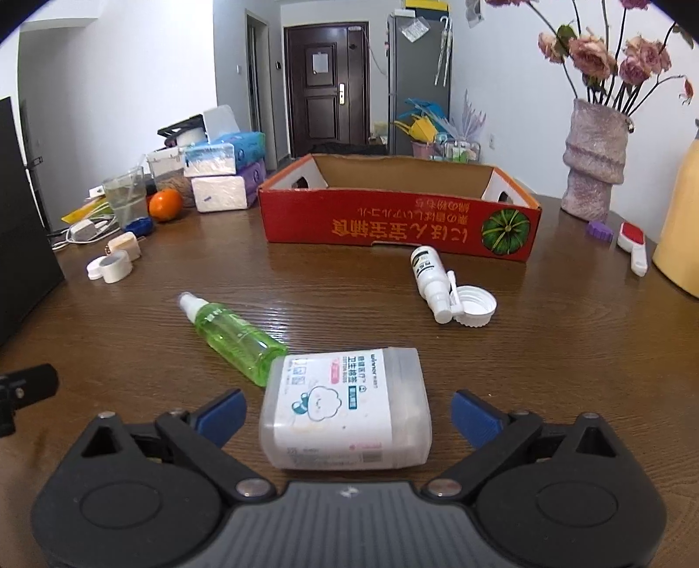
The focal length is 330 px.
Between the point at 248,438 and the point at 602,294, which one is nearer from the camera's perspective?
the point at 248,438

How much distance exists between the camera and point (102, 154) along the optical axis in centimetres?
231.4

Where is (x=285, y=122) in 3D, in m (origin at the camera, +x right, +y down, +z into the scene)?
(-0.946, -2.784, 4.031)

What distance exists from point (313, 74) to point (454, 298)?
4.891 metres

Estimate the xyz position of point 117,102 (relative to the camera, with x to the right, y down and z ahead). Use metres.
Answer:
(-2.238, -2.045, 1.985)

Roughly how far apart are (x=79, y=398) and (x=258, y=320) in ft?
0.599

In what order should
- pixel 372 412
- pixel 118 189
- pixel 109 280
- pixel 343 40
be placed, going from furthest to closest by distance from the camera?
pixel 343 40, pixel 118 189, pixel 109 280, pixel 372 412

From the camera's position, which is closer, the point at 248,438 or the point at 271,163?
the point at 248,438

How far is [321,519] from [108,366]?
0.279 meters

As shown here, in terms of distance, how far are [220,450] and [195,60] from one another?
121.78 inches

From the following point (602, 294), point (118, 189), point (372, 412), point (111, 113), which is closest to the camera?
point (372, 412)

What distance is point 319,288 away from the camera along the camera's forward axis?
0.313 m

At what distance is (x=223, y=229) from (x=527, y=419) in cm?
46.7

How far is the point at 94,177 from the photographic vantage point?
8.082ft

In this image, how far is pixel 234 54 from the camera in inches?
87.74

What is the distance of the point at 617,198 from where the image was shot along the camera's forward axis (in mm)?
642

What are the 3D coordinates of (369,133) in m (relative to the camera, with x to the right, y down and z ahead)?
(0.271, -2.655, 4.196)

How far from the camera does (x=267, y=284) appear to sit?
0.321m

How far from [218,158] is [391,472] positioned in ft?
1.653

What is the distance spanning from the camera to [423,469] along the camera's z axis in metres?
0.167

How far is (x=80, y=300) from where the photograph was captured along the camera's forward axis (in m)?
0.315

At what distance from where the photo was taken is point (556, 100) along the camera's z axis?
86.6cm

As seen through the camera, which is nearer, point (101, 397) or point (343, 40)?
point (101, 397)
